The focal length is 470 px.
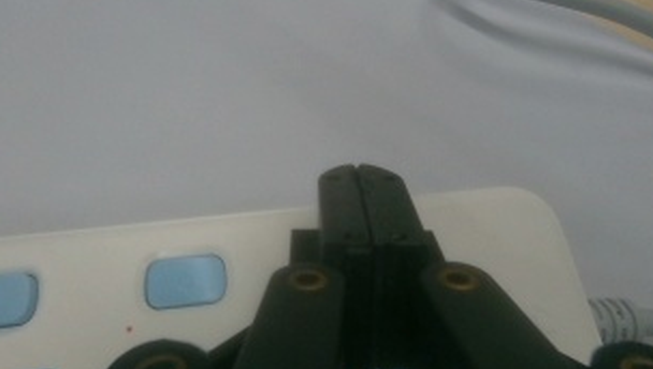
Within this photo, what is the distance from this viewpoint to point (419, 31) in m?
0.180

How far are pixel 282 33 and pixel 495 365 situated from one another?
149mm

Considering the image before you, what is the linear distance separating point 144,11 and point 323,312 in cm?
15.6

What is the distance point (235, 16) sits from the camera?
0.583 feet

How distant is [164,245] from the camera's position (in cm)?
11.0

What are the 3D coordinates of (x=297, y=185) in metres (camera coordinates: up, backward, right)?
(0.000, -0.151, -0.009)

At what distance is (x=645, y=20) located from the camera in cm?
16.7

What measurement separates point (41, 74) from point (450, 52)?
0.149 metres

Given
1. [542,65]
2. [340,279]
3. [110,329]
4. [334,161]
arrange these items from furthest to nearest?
[542,65]
[334,161]
[110,329]
[340,279]

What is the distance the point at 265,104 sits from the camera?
0.163m

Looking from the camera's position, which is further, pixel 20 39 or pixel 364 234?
pixel 20 39

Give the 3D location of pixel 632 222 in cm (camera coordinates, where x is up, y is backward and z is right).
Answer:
(-1.2, -15.3, 9.9)

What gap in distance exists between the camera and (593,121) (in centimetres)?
16.8

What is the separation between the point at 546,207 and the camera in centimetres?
12.1

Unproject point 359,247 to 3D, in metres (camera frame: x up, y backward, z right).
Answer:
(-0.011, -0.078, 0.005)

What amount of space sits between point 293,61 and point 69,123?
80mm

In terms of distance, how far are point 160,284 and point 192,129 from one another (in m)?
0.066

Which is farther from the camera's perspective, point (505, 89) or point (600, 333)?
point (505, 89)

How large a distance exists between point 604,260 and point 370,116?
0.087 m

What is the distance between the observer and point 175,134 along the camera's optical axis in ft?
0.512

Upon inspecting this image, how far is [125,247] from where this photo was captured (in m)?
0.109

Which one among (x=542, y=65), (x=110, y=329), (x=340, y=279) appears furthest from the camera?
(x=542, y=65)

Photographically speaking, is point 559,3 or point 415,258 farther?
point 559,3
